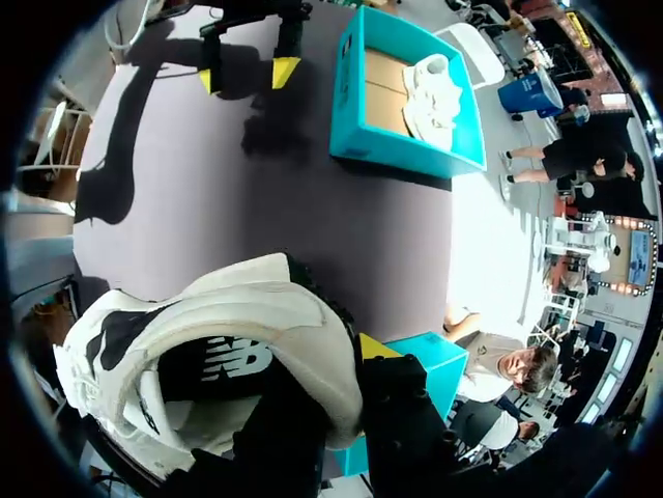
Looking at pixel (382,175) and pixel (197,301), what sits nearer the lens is pixel (197,301).
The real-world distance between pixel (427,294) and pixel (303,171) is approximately 40.3 cm.
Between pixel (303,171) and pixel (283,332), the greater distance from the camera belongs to pixel (303,171).
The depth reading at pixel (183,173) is 29.7 cm.
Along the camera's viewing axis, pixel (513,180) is 180.8 cm out.
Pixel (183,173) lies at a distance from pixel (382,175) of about 39.9 cm.
